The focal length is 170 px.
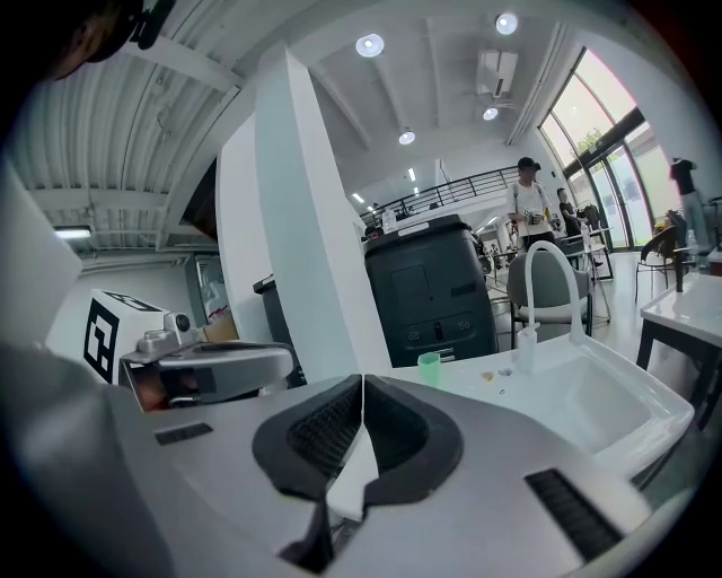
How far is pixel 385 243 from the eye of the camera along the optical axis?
69.6 centimetres

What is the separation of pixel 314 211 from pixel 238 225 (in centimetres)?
109.7

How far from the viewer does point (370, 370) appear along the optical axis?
466mm

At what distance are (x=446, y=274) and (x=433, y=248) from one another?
4.87 inches

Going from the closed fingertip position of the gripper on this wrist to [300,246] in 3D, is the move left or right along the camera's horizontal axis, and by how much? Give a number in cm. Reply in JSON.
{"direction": "left", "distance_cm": 15.8}

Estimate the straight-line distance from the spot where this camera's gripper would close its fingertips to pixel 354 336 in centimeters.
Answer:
33.4

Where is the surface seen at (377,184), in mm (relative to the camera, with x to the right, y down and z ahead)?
(507, -3697, 5459)

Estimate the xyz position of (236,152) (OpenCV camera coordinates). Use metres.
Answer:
(-1.130, -1.214, 1.062)

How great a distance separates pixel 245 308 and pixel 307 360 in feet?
2.858

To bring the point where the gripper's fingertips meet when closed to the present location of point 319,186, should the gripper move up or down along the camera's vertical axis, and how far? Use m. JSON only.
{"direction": "up", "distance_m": 0.348}

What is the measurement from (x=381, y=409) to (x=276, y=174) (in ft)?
2.010

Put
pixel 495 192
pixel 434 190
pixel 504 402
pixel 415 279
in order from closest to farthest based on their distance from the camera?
pixel 504 402
pixel 415 279
pixel 495 192
pixel 434 190

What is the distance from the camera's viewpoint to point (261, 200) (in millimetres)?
471

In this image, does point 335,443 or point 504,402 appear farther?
point 504,402

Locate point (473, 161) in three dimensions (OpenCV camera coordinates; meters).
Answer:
(3.715, -4.285, 4.347)

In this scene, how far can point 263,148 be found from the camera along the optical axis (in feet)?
1.475

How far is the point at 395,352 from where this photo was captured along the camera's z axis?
785mm

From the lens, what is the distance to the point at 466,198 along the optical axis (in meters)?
4.801

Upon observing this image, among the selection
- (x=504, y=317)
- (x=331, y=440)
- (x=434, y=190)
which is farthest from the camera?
(x=434, y=190)

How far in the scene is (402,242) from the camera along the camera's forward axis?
72.5 centimetres

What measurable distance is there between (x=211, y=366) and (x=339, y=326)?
0.344 m

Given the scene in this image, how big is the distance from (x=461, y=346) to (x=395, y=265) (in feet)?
1.554

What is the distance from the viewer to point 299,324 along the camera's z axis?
1.511 feet

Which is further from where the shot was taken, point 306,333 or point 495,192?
point 495,192

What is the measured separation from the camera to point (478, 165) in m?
4.309

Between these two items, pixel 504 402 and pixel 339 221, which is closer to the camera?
pixel 504 402

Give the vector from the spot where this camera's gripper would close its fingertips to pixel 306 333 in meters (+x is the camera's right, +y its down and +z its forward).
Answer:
(-0.152, 0.072, 0.350)
